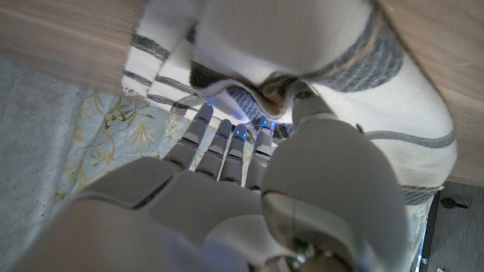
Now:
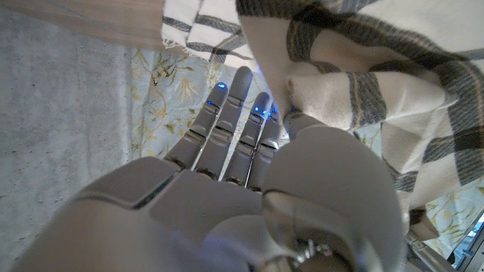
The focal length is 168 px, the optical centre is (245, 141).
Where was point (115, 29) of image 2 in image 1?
[71, 70]
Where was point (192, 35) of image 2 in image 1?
[153, 89]
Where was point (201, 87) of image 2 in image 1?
[159, 135]
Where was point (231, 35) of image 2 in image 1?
[189, 95]
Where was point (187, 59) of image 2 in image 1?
[149, 107]
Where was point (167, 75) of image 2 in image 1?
[123, 119]
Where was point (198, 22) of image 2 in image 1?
[158, 80]
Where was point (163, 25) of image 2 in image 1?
[124, 76]
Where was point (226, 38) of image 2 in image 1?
[185, 96]
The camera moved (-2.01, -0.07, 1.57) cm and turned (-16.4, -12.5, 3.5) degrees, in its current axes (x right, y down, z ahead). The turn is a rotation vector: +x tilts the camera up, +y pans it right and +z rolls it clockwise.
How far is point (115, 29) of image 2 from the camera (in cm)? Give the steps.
In image 1: (71, 70)
Lens distortion: small, but non-square pixels can throw off triangulation
Depth by eye: about 40.2 cm
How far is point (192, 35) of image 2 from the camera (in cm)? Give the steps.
In image 1: (153, 89)
Lens distortion: small, but non-square pixels can throw off triangulation
Depth by eye: about 30.4 cm
